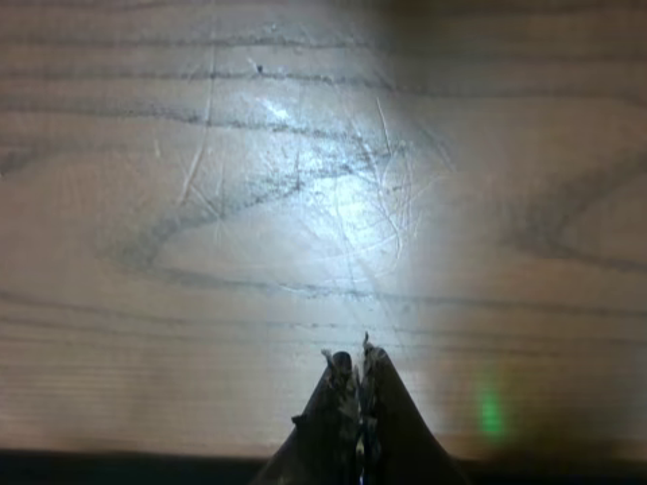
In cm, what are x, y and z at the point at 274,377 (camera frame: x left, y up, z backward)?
(2.2, -6.3, -20.5)

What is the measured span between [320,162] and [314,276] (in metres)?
0.05

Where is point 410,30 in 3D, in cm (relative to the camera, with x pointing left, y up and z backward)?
(-2.1, 5.2, -10.5)

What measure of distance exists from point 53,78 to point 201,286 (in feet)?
0.27

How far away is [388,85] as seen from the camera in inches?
4.51

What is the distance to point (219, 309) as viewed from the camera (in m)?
0.18

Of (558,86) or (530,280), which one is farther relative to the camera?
(530,280)

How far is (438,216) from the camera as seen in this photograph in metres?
0.14

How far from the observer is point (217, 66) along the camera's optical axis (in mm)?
117

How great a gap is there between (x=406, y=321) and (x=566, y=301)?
60 millimetres

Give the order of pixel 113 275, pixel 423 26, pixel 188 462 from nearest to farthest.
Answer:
pixel 423 26
pixel 113 275
pixel 188 462

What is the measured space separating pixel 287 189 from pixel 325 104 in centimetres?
3.1

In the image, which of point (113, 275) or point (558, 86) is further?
point (113, 275)

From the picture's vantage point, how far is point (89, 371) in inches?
8.53

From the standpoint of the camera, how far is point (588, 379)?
0.18 meters

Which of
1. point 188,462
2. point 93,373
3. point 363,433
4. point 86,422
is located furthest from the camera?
point 188,462

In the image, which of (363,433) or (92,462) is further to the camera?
(92,462)

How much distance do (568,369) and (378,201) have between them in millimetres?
119

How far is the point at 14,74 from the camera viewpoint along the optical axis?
0.409 feet

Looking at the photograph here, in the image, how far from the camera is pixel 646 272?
14.3cm

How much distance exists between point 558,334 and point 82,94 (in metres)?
0.18

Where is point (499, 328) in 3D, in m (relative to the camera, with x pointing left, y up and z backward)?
(-0.069, -0.034, -0.168)

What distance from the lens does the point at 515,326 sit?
0.549 ft
